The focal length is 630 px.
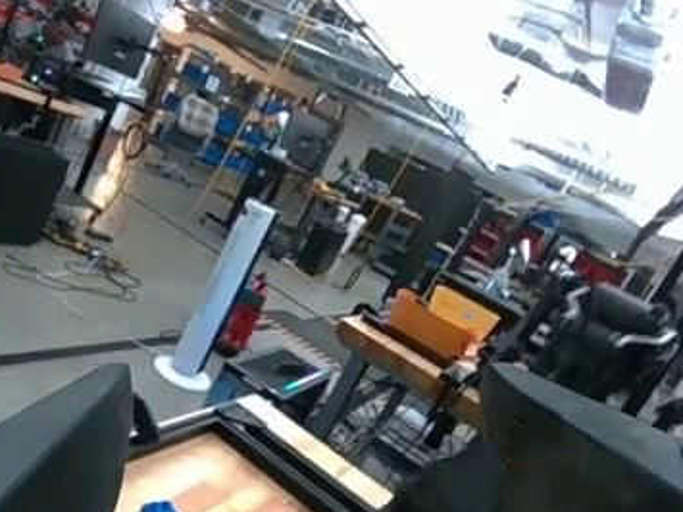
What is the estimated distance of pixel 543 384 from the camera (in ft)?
0.331

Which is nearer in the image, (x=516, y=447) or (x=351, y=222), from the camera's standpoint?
(x=516, y=447)

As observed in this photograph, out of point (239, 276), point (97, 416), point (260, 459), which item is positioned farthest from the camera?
point (239, 276)

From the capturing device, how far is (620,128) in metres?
5.007

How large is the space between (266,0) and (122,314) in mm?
3091

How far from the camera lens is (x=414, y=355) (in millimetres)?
1922

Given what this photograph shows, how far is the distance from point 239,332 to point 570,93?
328.8 cm

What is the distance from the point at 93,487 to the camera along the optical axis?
0.081m

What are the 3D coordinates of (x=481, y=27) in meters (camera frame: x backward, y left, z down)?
(-5.174, -1.078, -1.787)

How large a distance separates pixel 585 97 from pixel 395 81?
1.439m

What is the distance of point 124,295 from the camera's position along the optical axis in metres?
3.610

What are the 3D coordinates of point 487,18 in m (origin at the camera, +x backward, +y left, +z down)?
(-5.151, -1.116, -1.852)

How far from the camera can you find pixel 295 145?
5.214 meters

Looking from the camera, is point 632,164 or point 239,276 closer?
point 239,276

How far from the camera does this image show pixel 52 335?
8.862ft

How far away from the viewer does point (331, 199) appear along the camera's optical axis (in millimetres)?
5207

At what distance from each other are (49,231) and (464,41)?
3.533 m

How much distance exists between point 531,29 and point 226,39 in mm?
2405

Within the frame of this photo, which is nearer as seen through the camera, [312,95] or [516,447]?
[516,447]

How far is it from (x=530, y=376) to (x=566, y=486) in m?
0.021

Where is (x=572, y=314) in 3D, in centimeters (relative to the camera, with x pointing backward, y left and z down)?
(-56.2, -19.5, 5.1)

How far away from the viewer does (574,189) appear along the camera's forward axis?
5.106 metres

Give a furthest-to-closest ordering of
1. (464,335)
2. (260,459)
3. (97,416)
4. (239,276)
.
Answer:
1. (239,276)
2. (464,335)
3. (260,459)
4. (97,416)
